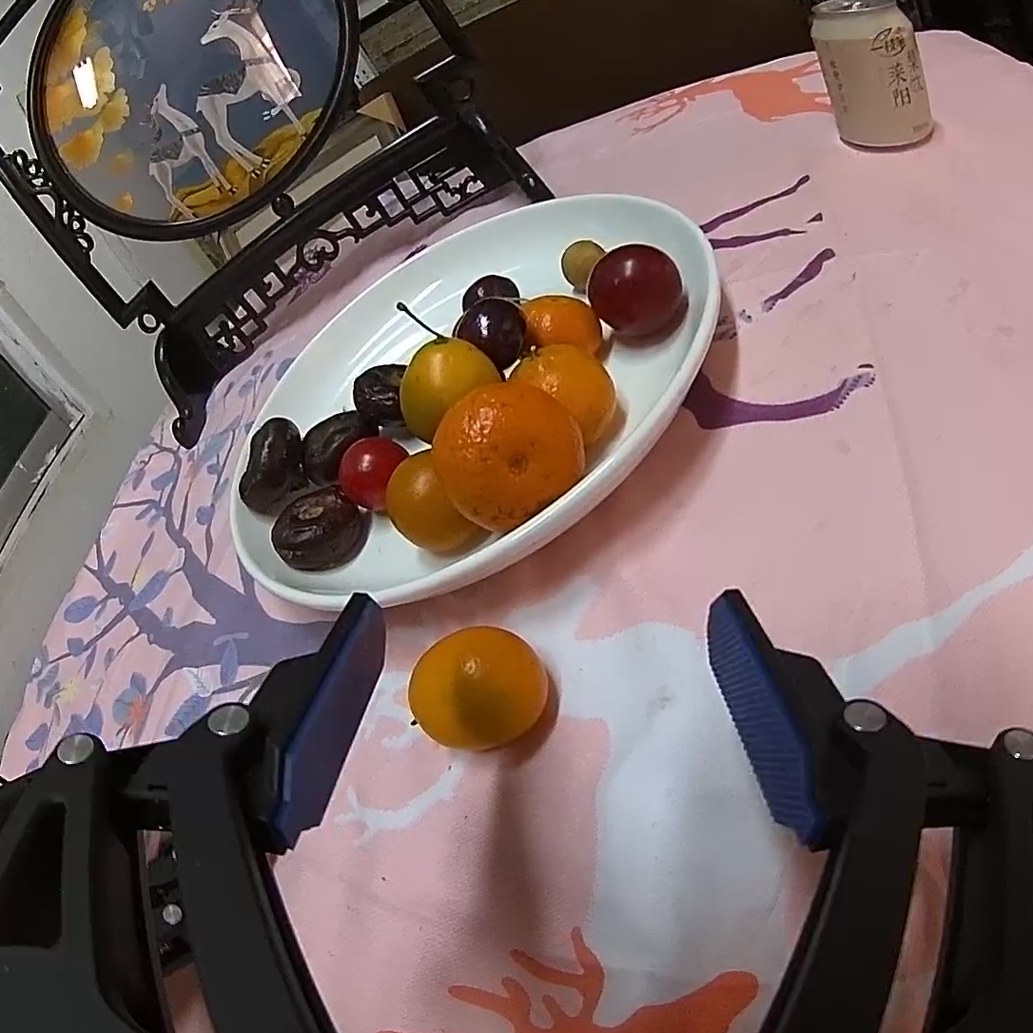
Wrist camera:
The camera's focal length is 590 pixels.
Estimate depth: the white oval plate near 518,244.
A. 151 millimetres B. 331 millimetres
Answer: B
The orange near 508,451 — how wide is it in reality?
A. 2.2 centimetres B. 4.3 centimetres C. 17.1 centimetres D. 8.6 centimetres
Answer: B
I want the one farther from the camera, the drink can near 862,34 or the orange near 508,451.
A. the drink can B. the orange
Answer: A
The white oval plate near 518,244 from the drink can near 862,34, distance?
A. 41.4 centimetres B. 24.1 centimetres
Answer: B
